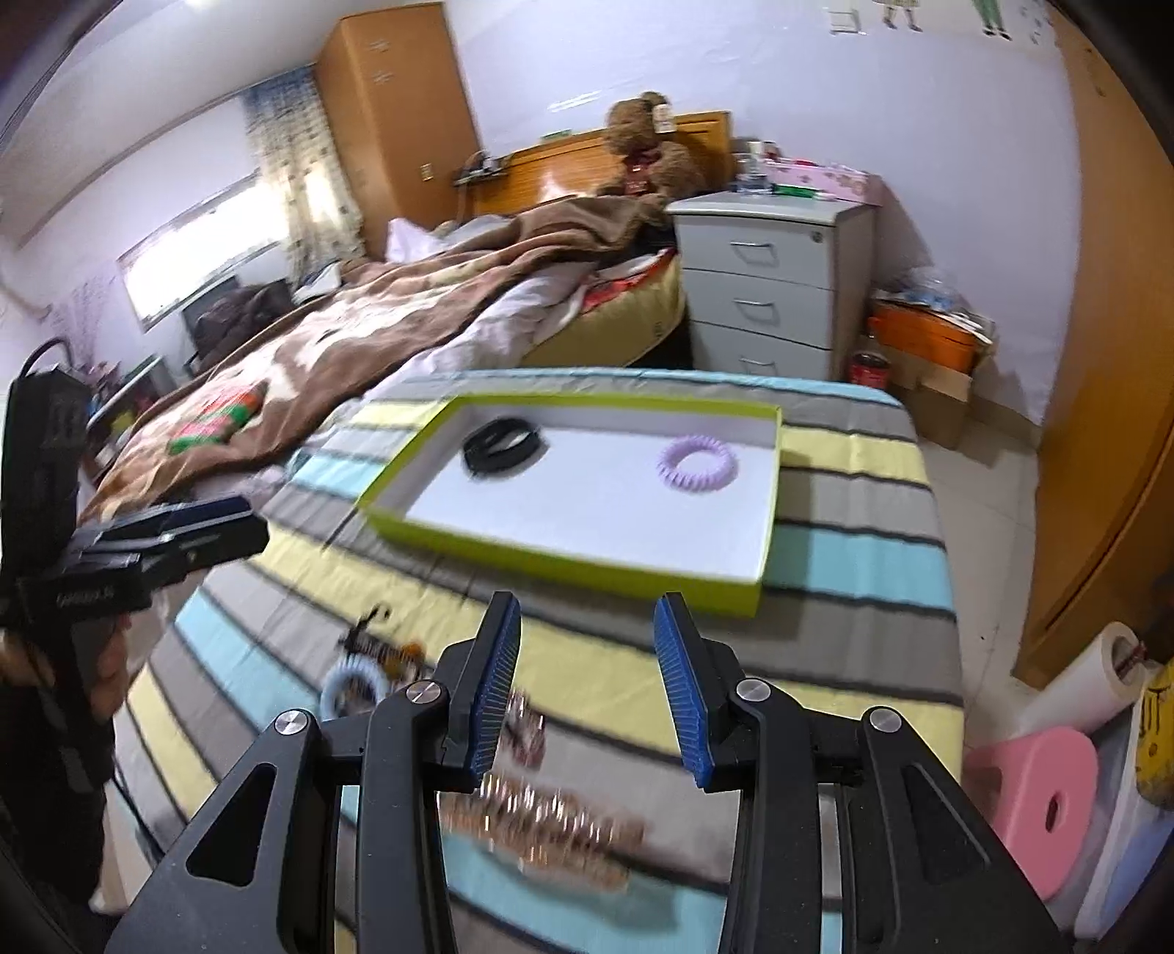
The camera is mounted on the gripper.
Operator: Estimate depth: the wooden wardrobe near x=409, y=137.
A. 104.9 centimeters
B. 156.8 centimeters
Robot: B
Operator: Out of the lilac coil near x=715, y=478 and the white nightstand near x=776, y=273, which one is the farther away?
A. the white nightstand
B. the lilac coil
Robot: A
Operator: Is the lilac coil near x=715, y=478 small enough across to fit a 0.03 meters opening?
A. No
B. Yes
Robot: A
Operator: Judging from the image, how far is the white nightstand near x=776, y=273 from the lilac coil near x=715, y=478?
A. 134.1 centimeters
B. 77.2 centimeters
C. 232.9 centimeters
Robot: B
